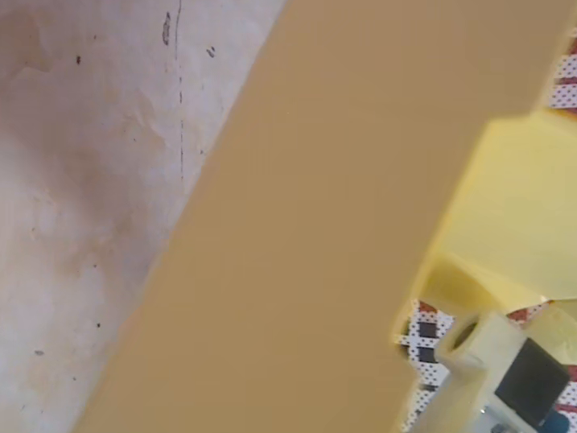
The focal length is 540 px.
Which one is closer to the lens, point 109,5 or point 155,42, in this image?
point 109,5

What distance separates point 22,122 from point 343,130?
21.7cm

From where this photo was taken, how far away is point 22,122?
24.0cm

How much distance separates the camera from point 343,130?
7.1cm

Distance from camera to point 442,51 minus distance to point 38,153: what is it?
-18.4cm

